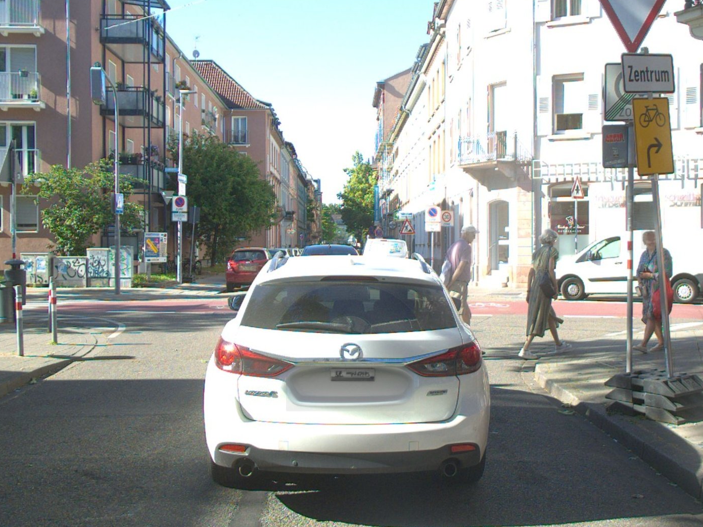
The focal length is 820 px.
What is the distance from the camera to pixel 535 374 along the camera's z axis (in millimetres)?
10117

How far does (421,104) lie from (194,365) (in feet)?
142

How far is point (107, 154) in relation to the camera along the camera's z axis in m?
34.1

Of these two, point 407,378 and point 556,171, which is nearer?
point 407,378

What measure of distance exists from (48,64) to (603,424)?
98.7 ft

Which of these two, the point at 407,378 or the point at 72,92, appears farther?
the point at 72,92

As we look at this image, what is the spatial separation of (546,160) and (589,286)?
22.3ft

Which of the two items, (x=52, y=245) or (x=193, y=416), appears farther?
(x=52, y=245)

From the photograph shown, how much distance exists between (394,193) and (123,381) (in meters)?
69.5

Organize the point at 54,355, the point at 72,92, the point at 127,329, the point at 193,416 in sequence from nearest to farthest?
the point at 193,416, the point at 54,355, the point at 127,329, the point at 72,92

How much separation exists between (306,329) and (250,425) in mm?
591

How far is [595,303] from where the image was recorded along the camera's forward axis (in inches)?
821

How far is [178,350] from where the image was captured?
1189 centimetres

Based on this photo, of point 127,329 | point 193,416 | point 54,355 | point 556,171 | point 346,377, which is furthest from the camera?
point 556,171

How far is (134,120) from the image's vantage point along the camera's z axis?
127 ft

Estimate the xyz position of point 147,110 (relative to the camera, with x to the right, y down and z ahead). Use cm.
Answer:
(-832, -593, 3349)

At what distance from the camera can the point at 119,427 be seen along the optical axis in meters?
7.19

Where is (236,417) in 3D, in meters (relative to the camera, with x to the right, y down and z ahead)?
(-0.64, 0.81, 4.56)

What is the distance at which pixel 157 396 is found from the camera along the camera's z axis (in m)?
8.56

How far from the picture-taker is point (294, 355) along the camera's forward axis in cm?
452

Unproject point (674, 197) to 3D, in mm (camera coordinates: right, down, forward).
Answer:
(10672, -2080, 26569)

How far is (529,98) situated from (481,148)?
2.60 metres

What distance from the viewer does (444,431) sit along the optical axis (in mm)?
4477
